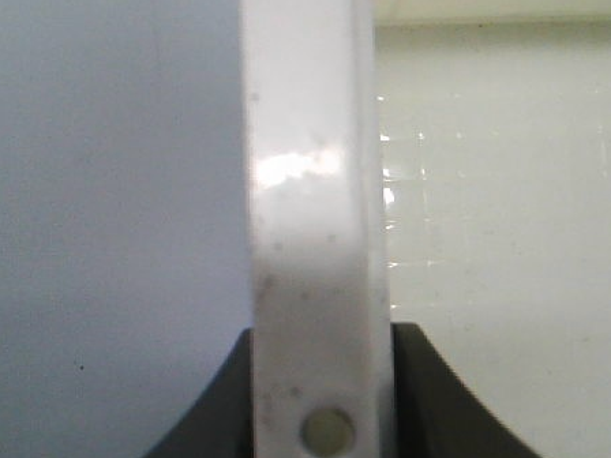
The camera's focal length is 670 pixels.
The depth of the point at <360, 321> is 8.3 cm.
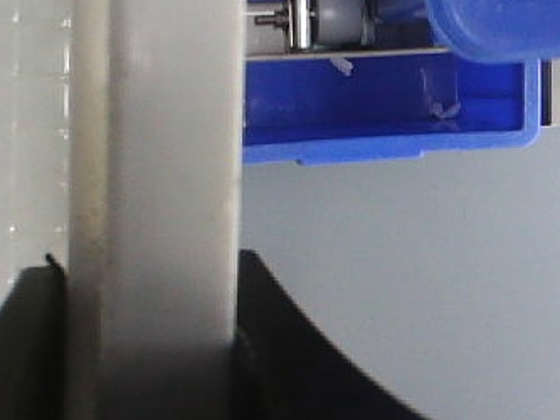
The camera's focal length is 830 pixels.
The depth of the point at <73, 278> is 10.0 cm.
